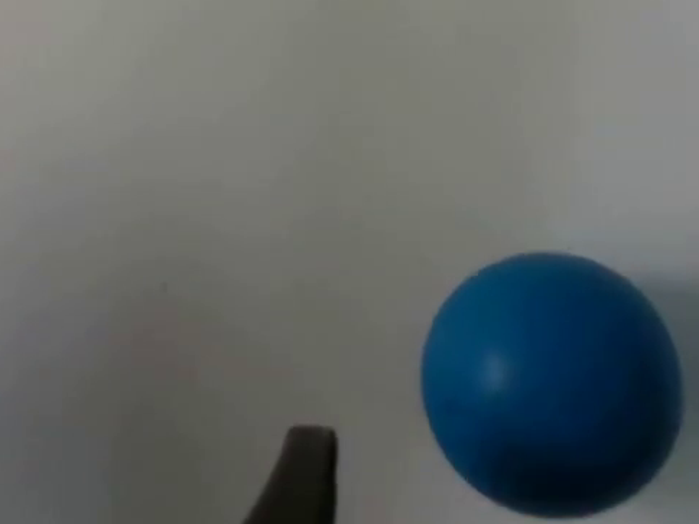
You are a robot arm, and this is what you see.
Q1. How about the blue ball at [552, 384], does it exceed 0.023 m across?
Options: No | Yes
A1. Yes

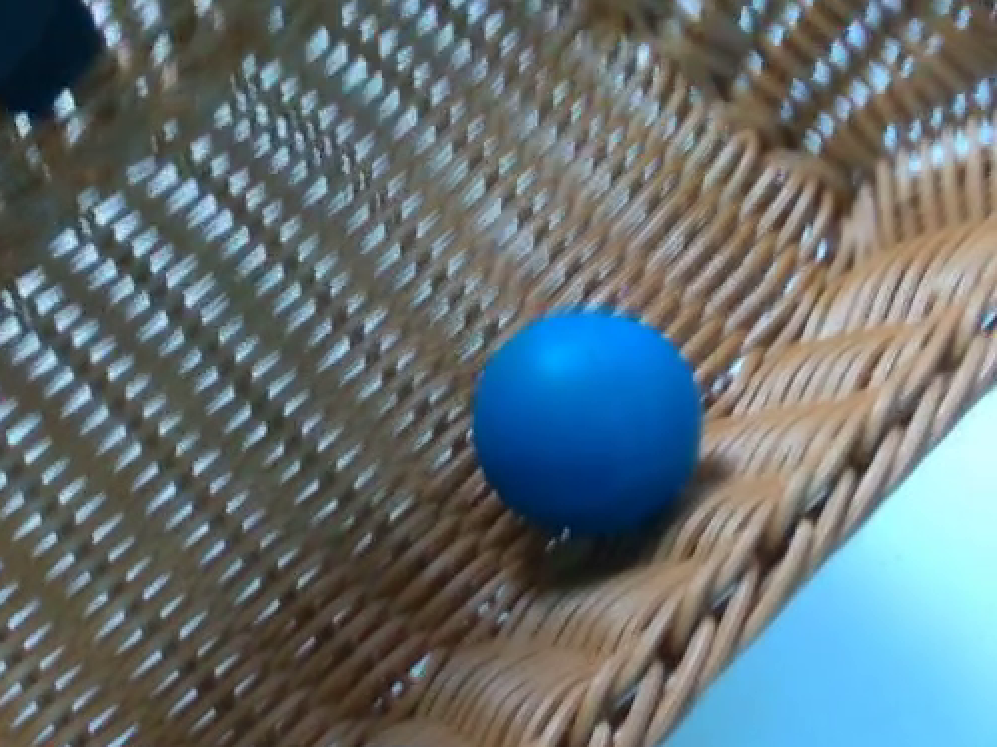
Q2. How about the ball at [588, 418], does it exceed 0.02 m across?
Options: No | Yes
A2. Yes

